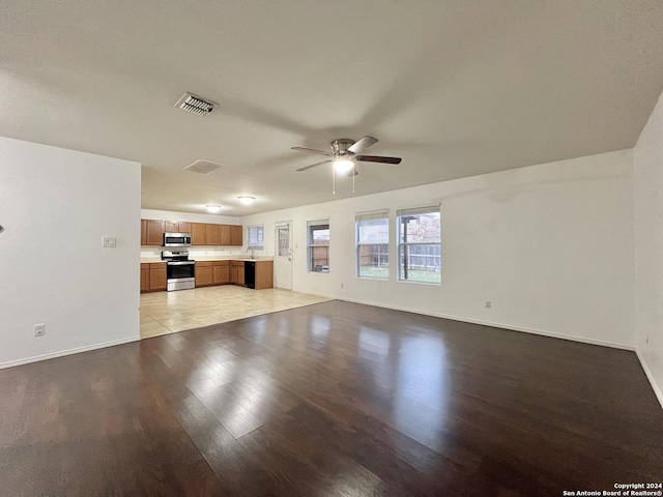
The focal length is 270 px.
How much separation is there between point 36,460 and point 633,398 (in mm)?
4202

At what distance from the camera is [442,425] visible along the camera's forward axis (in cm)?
187

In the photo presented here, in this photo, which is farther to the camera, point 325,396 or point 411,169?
point 411,169

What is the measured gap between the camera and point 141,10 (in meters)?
1.32

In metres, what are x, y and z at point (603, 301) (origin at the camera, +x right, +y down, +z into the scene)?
(3.33, 0.65, 3.31)

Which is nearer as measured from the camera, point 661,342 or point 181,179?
point 661,342

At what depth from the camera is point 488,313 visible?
4.24 meters

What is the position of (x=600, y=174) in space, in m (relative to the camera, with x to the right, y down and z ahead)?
(3.31, -0.91, 3.32)

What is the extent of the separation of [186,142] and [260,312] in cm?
327

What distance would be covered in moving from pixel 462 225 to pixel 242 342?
385 cm

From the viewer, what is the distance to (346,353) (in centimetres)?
314

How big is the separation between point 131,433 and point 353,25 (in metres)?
2.82

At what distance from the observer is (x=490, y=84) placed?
75.4 inches

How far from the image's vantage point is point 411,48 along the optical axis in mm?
1572

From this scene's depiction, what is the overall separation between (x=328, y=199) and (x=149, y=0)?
521cm

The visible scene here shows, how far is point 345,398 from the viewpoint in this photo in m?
2.22

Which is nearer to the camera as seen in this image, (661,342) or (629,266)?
(661,342)

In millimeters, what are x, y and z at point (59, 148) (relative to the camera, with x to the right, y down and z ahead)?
(-3118, -1146, 3094)

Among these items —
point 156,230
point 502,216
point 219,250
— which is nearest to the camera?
point 502,216

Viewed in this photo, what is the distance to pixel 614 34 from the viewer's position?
1.46 meters

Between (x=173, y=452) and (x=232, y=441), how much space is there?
33 centimetres

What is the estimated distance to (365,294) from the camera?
19.6ft

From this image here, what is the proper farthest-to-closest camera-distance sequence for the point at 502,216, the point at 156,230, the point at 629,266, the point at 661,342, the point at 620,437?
the point at 156,230 → the point at 502,216 → the point at 629,266 → the point at 661,342 → the point at 620,437
